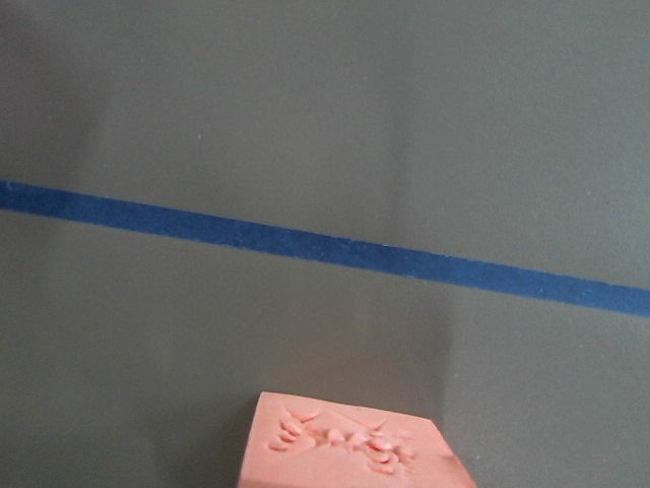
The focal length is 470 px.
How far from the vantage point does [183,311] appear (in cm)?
16.4

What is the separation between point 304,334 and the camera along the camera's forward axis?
6.54 inches

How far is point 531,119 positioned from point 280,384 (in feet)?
0.423

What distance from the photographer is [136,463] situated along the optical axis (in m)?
0.165

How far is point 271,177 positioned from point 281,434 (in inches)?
3.27

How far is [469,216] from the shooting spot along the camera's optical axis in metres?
0.167

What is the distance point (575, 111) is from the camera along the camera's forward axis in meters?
0.167

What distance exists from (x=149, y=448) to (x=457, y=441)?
4.31 inches

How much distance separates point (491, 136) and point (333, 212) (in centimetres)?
6.2

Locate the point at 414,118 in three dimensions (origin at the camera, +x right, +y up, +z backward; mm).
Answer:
(31, 45, -165)

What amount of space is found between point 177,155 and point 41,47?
5.8 centimetres

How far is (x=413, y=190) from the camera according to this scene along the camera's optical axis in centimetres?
16.6

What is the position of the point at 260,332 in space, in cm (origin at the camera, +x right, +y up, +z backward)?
(-2.3, -3.0, -16.5)

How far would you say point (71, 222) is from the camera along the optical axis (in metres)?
0.161

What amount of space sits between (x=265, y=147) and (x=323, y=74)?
3.2cm

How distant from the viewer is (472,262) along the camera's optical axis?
0.550 feet

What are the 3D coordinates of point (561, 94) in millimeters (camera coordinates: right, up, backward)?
(84, 54, -167)

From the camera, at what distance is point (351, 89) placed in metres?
0.164
